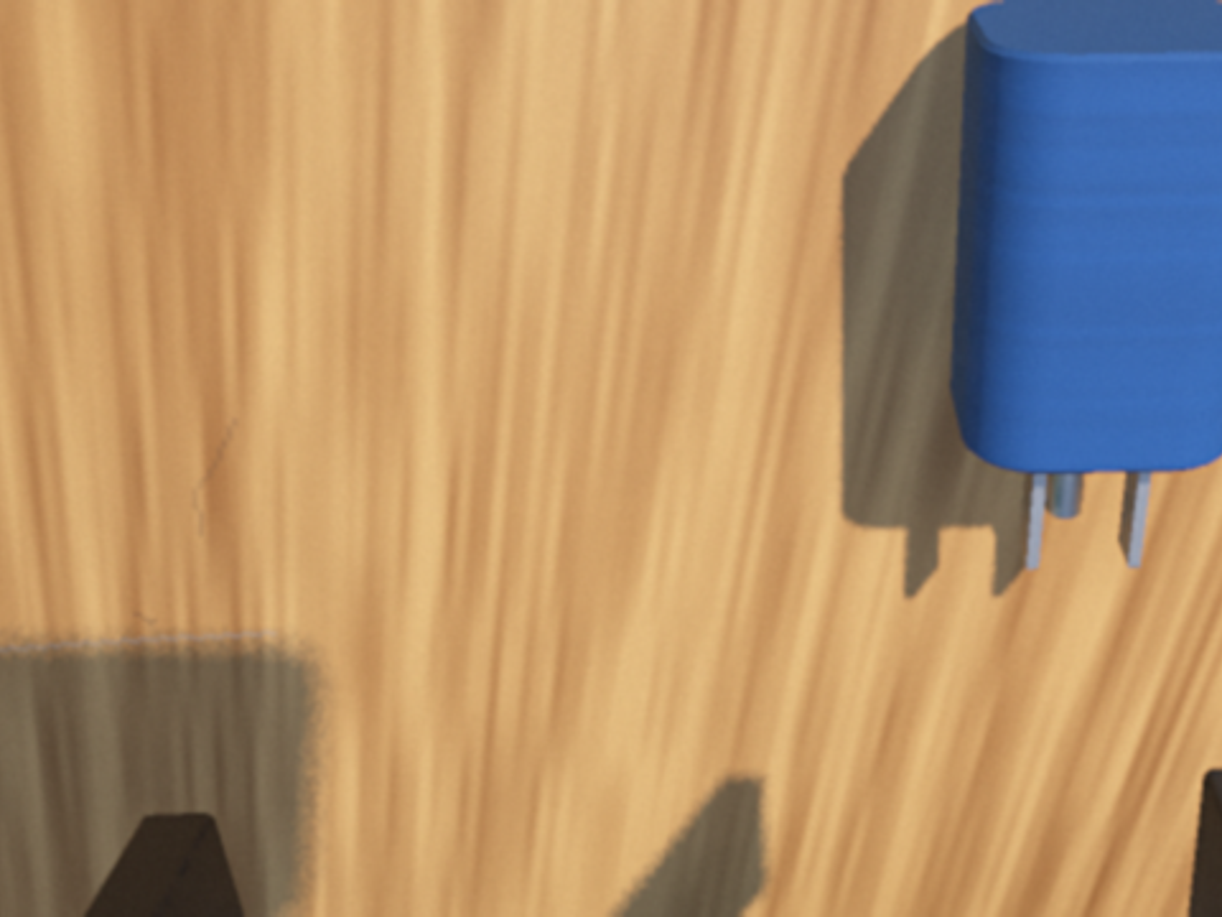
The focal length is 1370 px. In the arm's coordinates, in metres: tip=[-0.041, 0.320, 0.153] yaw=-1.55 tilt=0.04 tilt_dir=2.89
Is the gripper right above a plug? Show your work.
Plug: pixel (1108, 240)
Where the gripper would land: (743, 453)
Error right in the picture ≈ 0.043 m
Error up in the picture ≈ 0.040 m
Picture right, in the arm's axes = (cos(yaw), sin(yaw)) = (cos(-1.55), sin(-1.55)) = (0.021, -1.000)
Picture up, in the arm's axes = (-sin(yaw), cos(yaw)) = (1.000, 0.021)
Move = error right × picture right + error up × picture up = 0.043 × (0.021, -1.000) + 0.040 × (1.000, 0.021) = (0.041, -0.042) m
Goal = tip + move = (-0.041, 0.320) + (0.041, -0.042) = (0.000, 0.278) m
Distance to move = √(0.041² + (-0.042)²) = 0.059 m
Lined up (within 0.02 m)? 0.059 ≥ 0.02, so no
